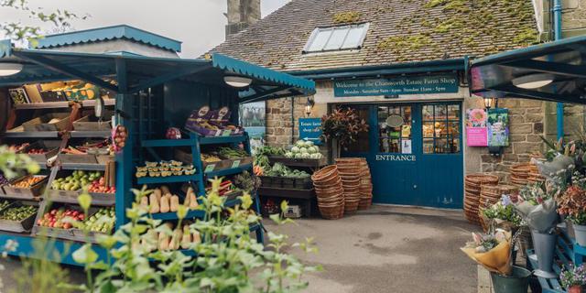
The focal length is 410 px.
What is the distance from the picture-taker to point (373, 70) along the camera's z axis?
8.76m

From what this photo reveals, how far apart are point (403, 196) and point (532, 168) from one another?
287cm

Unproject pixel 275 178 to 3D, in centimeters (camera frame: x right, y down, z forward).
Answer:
(-36, 64, 838)

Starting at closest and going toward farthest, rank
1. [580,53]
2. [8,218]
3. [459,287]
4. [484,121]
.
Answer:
[580,53]
[459,287]
[8,218]
[484,121]

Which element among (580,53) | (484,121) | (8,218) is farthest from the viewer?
(484,121)

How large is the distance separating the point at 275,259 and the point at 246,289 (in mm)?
215

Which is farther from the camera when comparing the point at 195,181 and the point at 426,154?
the point at 426,154

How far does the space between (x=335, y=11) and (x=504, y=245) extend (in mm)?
9448

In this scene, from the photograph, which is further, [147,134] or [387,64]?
[387,64]

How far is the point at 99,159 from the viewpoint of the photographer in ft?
16.8

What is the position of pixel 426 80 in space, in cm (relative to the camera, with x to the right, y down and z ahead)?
(278, -138, 858)

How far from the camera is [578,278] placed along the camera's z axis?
10.8ft

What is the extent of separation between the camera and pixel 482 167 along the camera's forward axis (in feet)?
26.9

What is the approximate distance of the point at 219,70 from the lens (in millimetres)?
5695

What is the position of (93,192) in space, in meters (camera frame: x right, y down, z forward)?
(-2.41, 0.56, 4.99)

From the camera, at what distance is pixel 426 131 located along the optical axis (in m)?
8.98

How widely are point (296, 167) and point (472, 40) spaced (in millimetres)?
4530

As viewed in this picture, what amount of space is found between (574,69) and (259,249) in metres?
2.94

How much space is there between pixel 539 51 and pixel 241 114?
8.66 metres

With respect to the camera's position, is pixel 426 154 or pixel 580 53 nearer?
pixel 580 53

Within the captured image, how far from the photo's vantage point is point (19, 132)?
600 centimetres

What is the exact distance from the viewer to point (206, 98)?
6.28 meters

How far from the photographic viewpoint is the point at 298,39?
11.1 m
